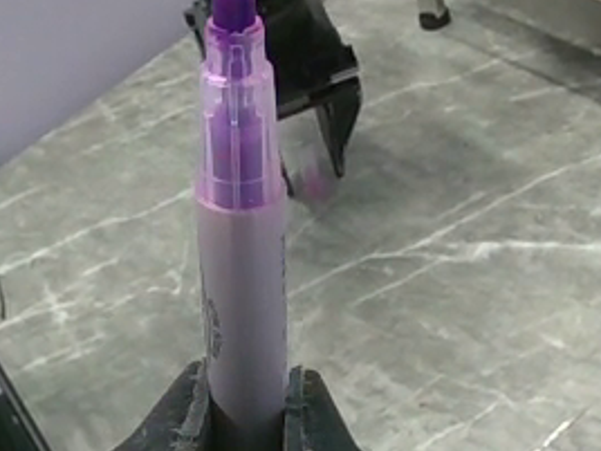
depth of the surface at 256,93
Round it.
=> about 9 centimetres
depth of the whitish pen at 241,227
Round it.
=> about 10 centimetres
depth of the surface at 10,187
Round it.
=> about 71 centimetres
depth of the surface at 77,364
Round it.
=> about 55 centimetres
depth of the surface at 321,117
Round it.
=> about 53 centimetres
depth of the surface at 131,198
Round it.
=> about 65 centimetres
